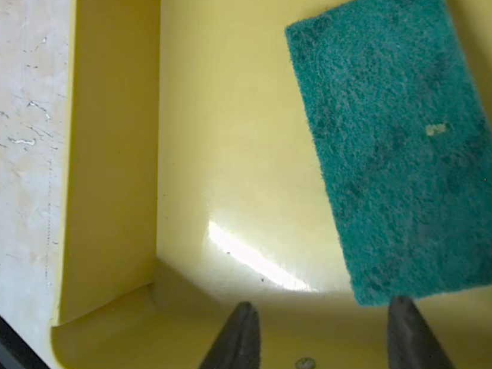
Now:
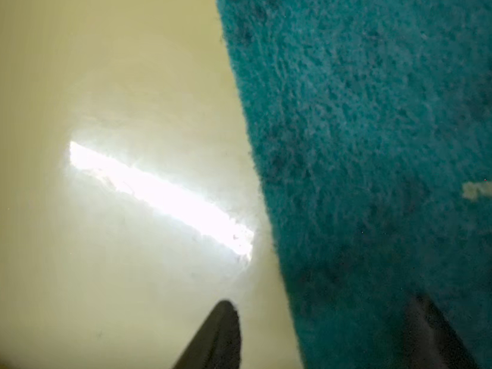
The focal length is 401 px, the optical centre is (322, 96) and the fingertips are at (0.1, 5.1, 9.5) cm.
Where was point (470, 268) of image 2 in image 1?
[436, 179]
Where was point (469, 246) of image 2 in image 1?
[433, 165]
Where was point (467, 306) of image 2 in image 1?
[436, 204]
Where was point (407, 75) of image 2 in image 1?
[390, 68]
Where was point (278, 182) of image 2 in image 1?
[322, 136]
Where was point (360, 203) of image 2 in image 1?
[368, 145]
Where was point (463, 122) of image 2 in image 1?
[424, 92]
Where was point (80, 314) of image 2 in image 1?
[217, 237]
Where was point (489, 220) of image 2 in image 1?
[444, 148]
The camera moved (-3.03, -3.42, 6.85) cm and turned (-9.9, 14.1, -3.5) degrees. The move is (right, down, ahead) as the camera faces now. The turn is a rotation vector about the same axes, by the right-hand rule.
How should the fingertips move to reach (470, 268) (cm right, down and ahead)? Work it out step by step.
Same point in image 1: (436, 179)
Lens distortion: small
Without the rotation = (436, 179) rotated by (9.9, -14.1, 3.5) degrees = (330, 110)
Parallax in y = 110 - 268 = -158 px
Pixels from centre = 110 - 96 = 14 px
Depth = (focal length × move down - pixels from centre × move ahead) / parallax = (401 × (-3.42) - 14 × 6.85) / (-158) = (-1371.42 - 95.9) / (-158) = -1467.32 / (-158) = 9.3 cm
Right of the camera ≈ 3.5 cm
Down from the camera ≈ 3.7 cm
From the fingertips = (right, down, depth) - fingertips = (3.5, 3.7, 9.3) - (0.1, 5.1, 9.5) = (3.4, -1.4, -0.2) cm
Between the fingers? maybe
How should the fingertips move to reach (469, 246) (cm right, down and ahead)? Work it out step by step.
Same point in image 1: (433, 165)
Lens distortion: small
Without the rotation = (433, 165) rotated by (9.9, -14.1, 3.5) degrees = (328, 97)
Parallax in y = 97 - 246 = -149 px
Pixels from centre = 97 - 96 = 1 px
Depth = (focal length × move down - pixels from centre × move ahead) / parallax = (401 × (-3.42) - 1 × 6.85) / (-149) = (-1371.42 - 6.85) / (-149) = -1378.27 / (-149) = 9.3 cm
Right of the camera ≈ 3.4 cm
Down from the camera ≈ 3.2 cm
From the fingertips = (right, down, depth) - fingertips = (3.4, 3.2, 9.3) - (0.1, 5.1, 9.5) = (3.3, -1.9, -0.2) cm
Between the fingers? maybe
